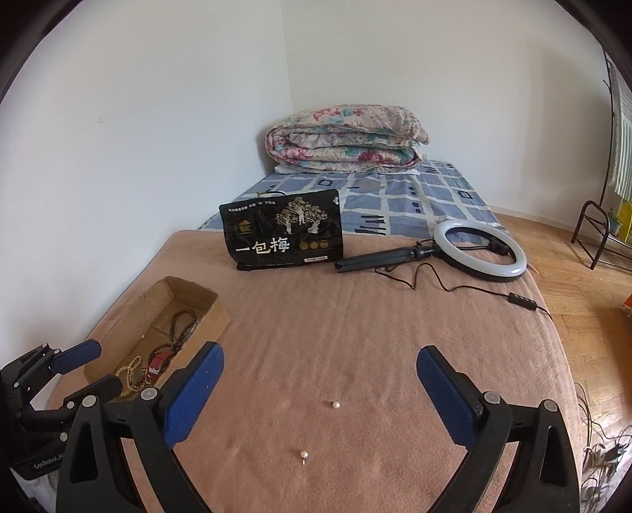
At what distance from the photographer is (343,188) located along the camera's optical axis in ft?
2.869

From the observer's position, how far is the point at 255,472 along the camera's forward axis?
20.4cm

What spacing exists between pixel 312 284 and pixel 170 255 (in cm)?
42.4

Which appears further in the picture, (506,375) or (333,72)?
(333,72)

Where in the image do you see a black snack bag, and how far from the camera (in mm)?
[286, 237], 471 mm

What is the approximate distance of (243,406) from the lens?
0.900 feet

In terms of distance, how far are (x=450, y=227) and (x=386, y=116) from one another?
2.010 feet

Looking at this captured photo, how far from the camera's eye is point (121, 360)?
1.033ft

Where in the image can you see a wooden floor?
[585,292]

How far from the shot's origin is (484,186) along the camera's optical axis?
1.258 meters

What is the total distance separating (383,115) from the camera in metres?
0.836

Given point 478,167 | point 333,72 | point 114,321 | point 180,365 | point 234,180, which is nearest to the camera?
point 180,365

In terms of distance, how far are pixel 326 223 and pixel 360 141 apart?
2.341 ft

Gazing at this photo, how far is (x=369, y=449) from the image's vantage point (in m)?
0.219

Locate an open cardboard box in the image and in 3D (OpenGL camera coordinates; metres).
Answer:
(215, 312), at (-0.156, -0.058, -0.346)

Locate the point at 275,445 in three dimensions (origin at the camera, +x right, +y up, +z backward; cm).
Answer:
(-5.0, -20.1, -23.2)

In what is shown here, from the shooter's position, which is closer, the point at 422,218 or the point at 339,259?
the point at 339,259

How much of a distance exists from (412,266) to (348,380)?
278mm

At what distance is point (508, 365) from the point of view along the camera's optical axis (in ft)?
0.862

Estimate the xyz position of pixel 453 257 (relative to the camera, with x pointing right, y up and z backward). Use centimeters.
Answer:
(27.8, 3.5, -44.5)

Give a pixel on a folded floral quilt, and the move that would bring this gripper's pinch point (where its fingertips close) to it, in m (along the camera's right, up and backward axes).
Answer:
[348,138], offset (0.132, 0.637, -0.823)
